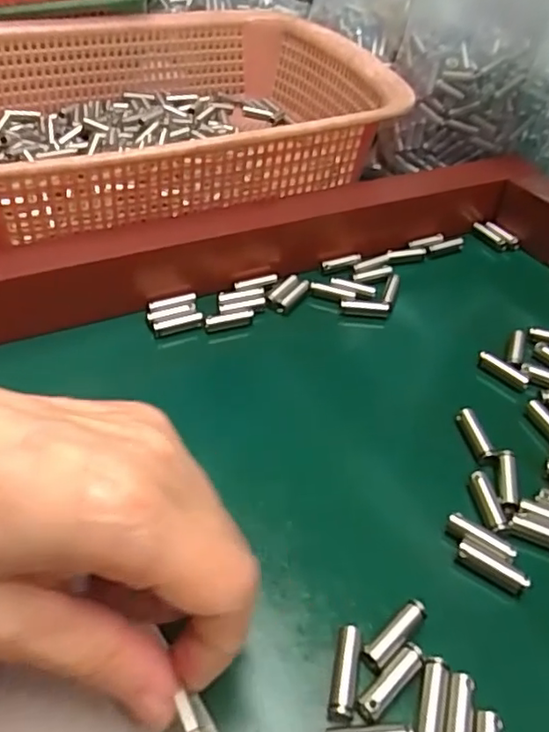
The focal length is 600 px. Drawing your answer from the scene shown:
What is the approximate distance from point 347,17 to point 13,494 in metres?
0.44

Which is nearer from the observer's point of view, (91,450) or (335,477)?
(91,450)

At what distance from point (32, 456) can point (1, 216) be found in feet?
0.61

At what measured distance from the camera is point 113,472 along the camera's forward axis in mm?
147

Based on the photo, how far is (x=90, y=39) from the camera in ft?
1.39

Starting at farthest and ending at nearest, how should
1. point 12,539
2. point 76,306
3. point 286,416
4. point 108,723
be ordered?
point 286,416
point 76,306
point 108,723
point 12,539

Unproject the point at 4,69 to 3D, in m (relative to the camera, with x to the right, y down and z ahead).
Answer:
(-0.194, -0.214, 0.412)

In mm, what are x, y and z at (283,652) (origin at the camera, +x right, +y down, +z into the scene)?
(3, 91, 208)

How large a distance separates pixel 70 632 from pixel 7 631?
0.01m

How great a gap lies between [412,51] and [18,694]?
388mm

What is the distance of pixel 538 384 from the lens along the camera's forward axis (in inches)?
11.23

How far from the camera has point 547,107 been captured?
0.37 m

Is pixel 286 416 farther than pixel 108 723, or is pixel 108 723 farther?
pixel 286 416

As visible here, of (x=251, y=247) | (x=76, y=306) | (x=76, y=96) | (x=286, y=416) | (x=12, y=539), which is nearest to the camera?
(x=12, y=539)

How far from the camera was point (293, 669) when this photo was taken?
20.6 cm

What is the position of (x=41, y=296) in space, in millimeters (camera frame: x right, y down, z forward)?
(-109, -33, 282)

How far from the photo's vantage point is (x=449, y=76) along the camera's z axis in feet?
1.16

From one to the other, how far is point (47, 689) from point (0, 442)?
8.8cm

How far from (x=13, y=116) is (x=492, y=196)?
0.34m

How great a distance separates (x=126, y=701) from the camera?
165 millimetres

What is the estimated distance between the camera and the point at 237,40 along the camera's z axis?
1.516ft

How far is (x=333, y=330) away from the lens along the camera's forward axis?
0.51 meters

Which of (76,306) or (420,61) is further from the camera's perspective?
(420,61)
